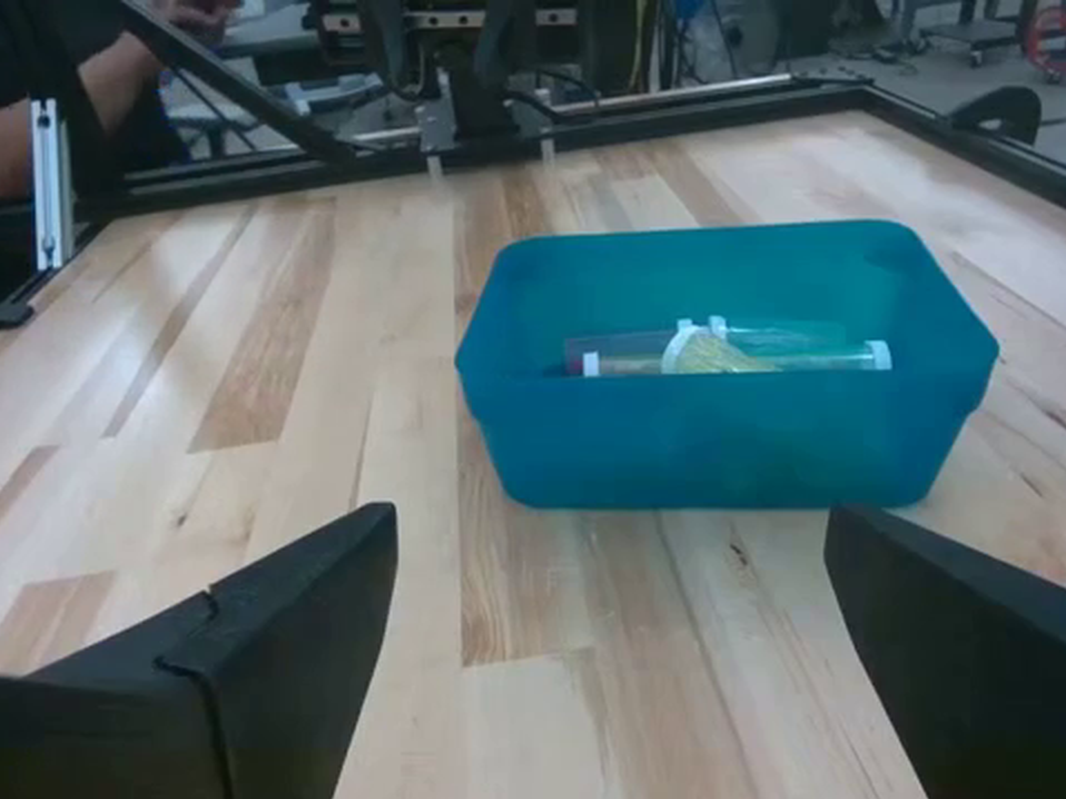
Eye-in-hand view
- the teal basket at (822, 437) width estimate (inches): 6.9
